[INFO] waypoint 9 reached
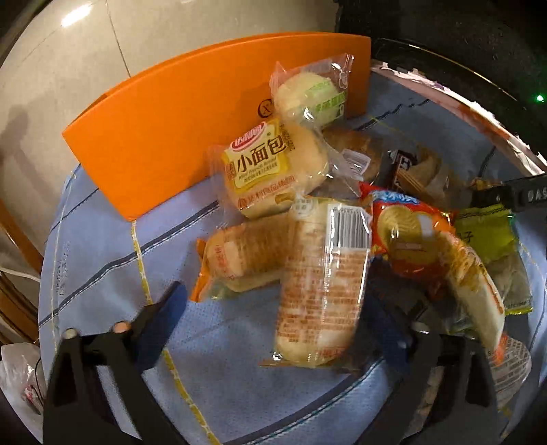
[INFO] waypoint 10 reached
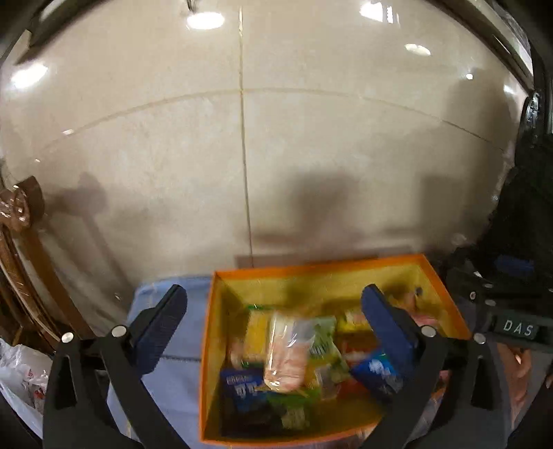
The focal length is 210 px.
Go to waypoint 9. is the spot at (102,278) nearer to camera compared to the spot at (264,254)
no
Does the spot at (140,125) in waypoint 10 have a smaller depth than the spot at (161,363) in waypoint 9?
no
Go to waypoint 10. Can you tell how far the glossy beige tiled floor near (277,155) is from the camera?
25.1 centimeters
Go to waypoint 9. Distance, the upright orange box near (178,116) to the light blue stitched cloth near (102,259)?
13.3 centimeters
